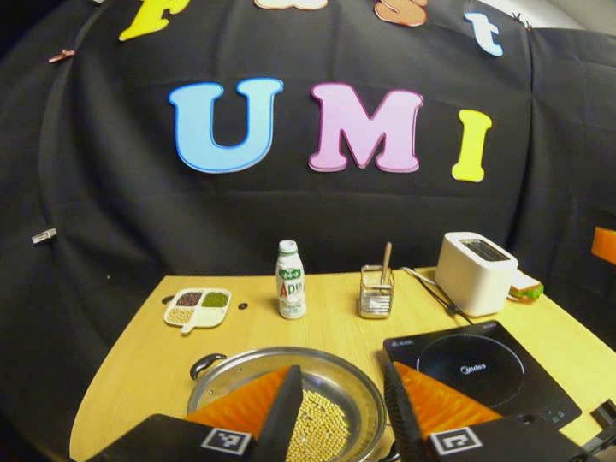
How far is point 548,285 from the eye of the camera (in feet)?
2.917

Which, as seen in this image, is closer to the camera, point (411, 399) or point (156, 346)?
point (411, 399)

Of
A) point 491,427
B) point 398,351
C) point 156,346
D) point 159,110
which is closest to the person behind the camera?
point 491,427

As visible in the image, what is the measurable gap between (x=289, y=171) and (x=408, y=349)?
2.046 feet

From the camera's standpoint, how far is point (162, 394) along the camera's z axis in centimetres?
36.0

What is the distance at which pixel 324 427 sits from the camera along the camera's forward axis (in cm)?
30.3

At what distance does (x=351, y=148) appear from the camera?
2.581 feet

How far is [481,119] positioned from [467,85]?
0.151 meters

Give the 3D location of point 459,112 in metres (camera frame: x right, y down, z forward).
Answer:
(0.510, -0.479, 0.762)

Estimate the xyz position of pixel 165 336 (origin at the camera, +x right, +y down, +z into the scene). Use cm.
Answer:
(-33.4, 26.6, 52.4)

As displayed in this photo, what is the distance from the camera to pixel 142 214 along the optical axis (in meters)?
0.749

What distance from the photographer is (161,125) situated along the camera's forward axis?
0.680 m

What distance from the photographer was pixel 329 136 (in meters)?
0.768

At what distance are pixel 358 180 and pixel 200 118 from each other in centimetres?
52.9

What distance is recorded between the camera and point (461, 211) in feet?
2.908

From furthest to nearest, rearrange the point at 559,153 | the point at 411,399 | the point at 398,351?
1. the point at 559,153
2. the point at 398,351
3. the point at 411,399

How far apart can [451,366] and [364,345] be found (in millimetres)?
197

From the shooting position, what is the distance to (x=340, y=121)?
0.753 m

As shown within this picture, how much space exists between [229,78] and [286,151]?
319mm

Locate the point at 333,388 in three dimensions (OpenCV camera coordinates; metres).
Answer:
(0.033, 0.286, 0.369)

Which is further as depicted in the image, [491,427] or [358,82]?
[358,82]

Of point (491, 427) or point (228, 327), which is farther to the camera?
point (228, 327)

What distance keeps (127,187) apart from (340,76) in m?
0.751
